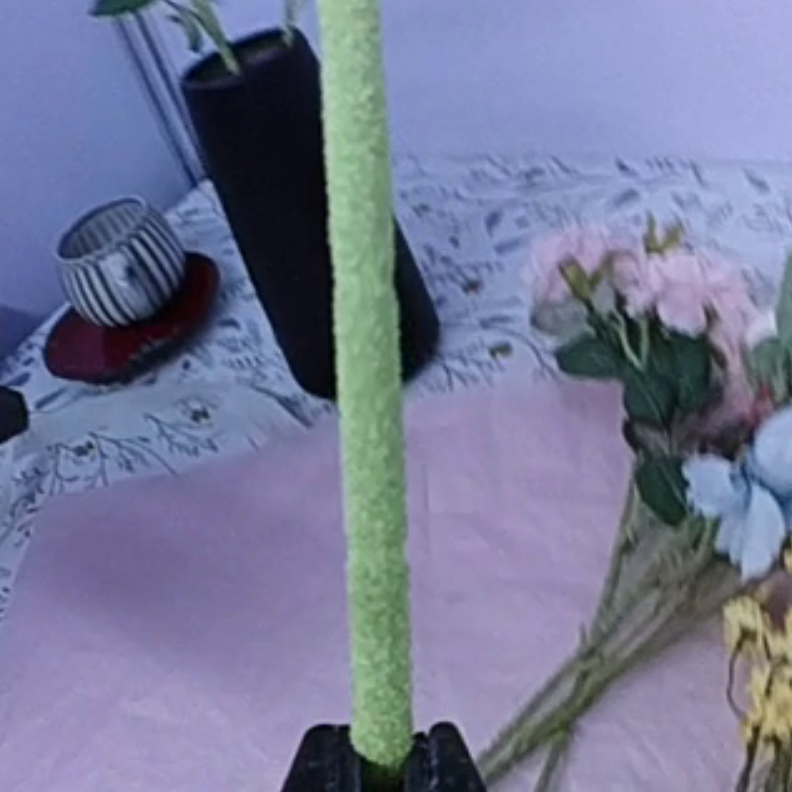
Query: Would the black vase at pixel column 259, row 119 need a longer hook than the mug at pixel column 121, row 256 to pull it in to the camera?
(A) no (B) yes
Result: (A)
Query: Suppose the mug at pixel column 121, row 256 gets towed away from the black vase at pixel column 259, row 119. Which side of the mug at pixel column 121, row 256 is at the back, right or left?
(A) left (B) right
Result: (B)
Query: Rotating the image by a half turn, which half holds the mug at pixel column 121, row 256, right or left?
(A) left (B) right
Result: (B)
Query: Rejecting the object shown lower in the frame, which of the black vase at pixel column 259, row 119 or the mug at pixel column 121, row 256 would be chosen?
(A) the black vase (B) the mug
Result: (A)
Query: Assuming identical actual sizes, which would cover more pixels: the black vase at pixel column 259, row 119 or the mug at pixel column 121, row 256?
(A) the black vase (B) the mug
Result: (A)
